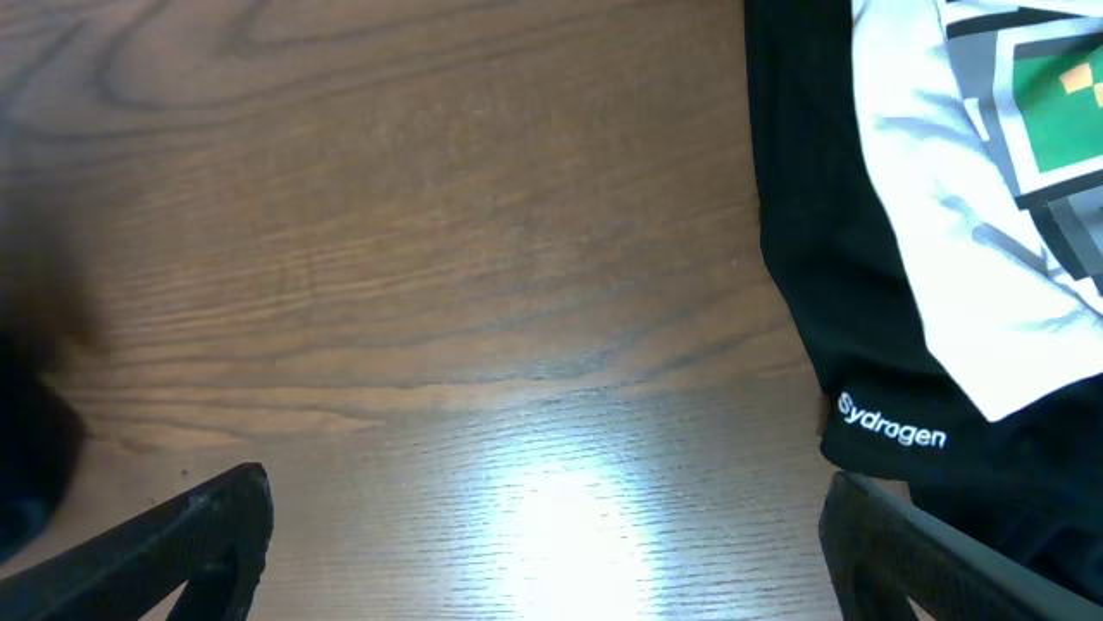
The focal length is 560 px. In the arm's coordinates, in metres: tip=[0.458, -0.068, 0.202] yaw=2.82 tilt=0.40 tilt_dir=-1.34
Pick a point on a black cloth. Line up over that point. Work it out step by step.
Black cloth: pixel (1021, 464)
Going straight down, the gripper lands at: (633, 338)
Offset right in the image ≈ 0.171 m
Offset up in the image ≈ -0.045 m
Image right, in the arm's axes = (cos(yaw), sin(yaw)) = (cos(2.82), sin(2.82)) = (-0.949, 0.316)
Image up, in the arm's axes = (-sin(yaw), cos(yaw)) = (-0.316, -0.949)
Move = offset right · image right + offset up · image up = 0.171 · (-0.949, 0.316) + (-0.045) · (-0.316, -0.949) = (-0.148, 0.097) m
Target = tip + move = (0.458, -0.068) + (-0.148, 0.097) = (0.310, 0.029) m
Distance to move = √((-0.148)² + 0.097²) = 0.177 m
Lined up already (within 0.02 m)? 0.177 ≥ 0.02, so no
